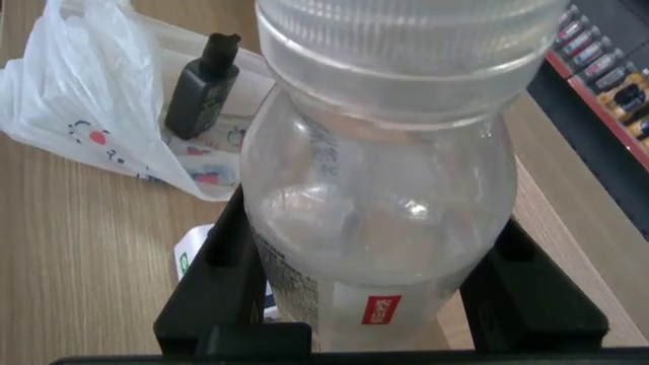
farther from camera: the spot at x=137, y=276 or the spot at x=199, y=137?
spot at x=199, y=137
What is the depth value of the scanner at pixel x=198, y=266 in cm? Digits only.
7.8
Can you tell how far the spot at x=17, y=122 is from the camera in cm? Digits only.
28.7
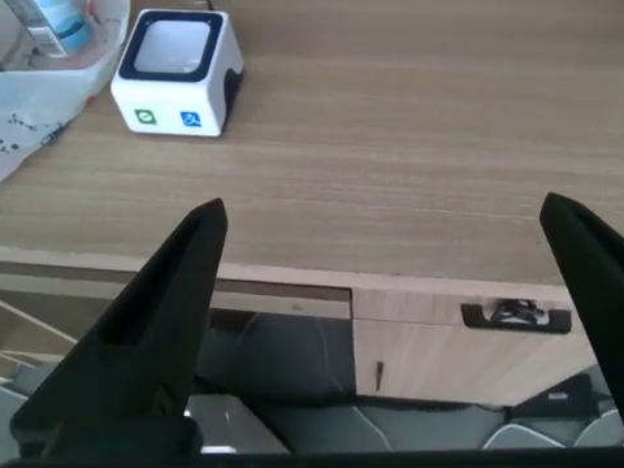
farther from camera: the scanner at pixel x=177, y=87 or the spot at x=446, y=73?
spot at x=446, y=73
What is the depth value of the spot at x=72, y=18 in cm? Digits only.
43.7
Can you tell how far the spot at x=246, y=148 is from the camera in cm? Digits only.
42.8
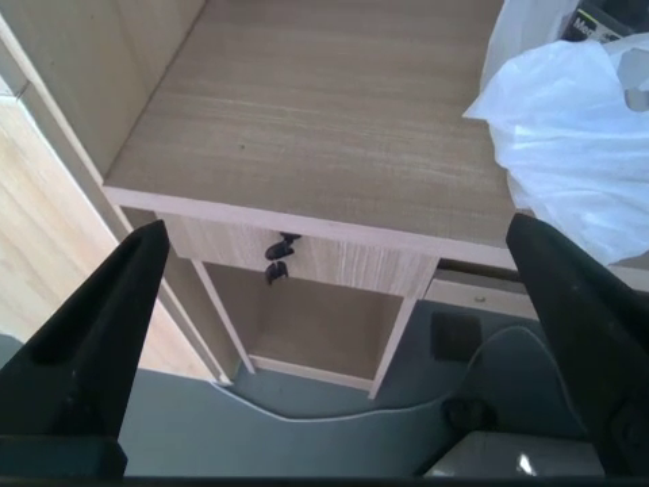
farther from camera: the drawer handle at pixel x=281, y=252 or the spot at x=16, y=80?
drawer handle at pixel x=281, y=252
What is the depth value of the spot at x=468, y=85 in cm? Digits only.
48.8
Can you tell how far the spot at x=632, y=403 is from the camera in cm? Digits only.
8.4
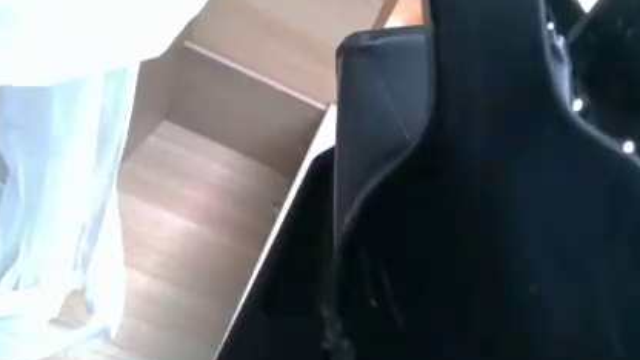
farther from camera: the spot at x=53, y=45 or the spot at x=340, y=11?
spot at x=340, y=11
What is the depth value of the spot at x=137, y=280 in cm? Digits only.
63.6
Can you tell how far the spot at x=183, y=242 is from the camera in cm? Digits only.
70.0
